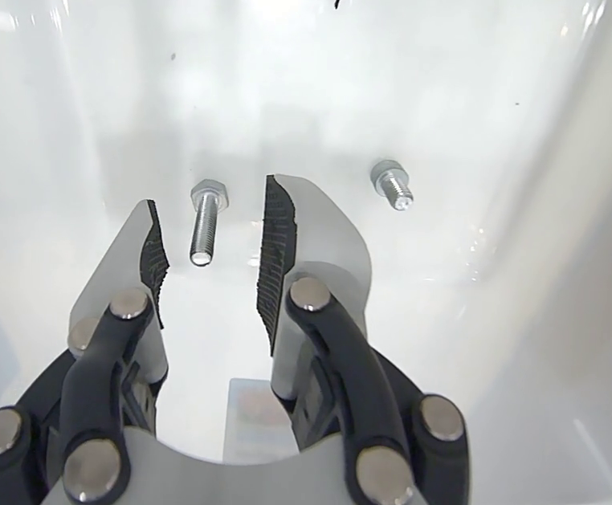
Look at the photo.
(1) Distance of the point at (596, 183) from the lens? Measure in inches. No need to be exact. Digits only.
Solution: 7
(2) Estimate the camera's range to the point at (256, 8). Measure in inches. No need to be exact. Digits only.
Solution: 4
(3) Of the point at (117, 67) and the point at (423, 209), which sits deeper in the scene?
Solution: point at (423, 209)
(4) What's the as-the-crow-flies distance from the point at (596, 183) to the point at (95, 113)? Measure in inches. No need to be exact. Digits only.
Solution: 8
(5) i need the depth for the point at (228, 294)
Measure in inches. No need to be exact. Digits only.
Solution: 8
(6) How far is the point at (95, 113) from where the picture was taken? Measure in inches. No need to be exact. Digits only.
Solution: 5
